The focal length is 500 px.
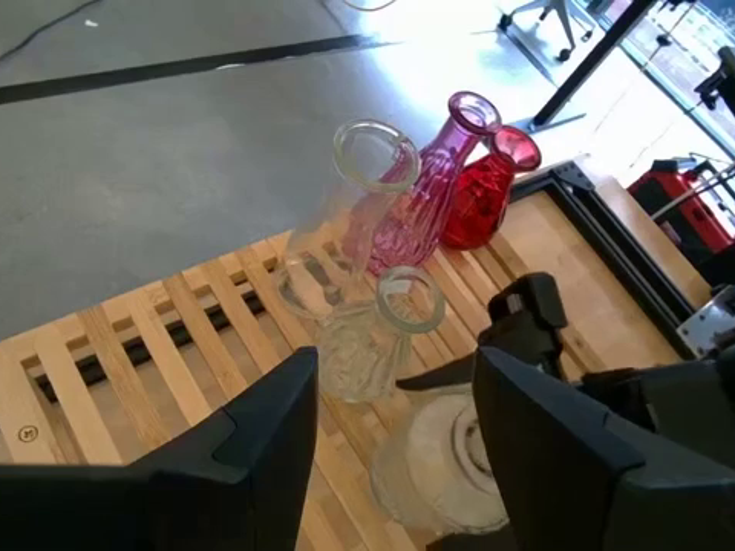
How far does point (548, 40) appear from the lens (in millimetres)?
2990

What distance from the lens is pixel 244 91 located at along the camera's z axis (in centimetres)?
191.3

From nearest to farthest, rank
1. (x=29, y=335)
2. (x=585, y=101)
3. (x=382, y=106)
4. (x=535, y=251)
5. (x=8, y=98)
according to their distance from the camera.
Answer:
1. (x=29, y=335)
2. (x=535, y=251)
3. (x=8, y=98)
4. (x=382, y=106)
5. (x=585, y=101)

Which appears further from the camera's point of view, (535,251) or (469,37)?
(469,37)

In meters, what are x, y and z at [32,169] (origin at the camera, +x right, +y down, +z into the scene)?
(-0.985, -0.313, 1.412)

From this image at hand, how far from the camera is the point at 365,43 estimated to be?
2368 mm

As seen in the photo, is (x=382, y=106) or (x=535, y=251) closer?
(x=535, y=251)

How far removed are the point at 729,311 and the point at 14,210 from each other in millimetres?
1653

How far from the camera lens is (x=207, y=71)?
1.89 meters

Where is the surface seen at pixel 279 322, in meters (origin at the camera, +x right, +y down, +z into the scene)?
(-0.062, 0.033, 0.347)

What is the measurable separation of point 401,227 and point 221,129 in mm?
1588

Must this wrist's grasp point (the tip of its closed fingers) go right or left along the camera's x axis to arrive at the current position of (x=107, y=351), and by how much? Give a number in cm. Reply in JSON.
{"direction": "left", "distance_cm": 16.4}

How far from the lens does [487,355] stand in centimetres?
10.0

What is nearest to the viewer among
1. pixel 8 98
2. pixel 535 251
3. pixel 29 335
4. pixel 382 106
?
pixel 29 335

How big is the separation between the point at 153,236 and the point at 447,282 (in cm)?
124.7

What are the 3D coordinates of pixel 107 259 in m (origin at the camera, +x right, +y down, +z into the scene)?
(-0.726, -0.045, 1.353)

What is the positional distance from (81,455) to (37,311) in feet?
3.84

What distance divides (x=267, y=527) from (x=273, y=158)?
1812 mm

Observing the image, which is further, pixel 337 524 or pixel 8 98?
pixel 8 98

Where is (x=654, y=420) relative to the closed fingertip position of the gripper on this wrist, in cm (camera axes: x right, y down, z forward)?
(13.7, 5.2, 14.1)

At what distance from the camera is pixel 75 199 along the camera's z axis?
1413mm

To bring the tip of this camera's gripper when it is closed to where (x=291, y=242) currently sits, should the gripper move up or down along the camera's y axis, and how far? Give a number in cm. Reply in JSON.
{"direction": "up", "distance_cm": 4.4}

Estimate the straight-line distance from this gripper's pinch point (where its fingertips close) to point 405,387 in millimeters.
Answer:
183

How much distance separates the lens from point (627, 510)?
0.06 m

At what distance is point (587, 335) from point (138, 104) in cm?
162.7

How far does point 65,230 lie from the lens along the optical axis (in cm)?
135.3

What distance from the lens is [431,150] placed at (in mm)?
316
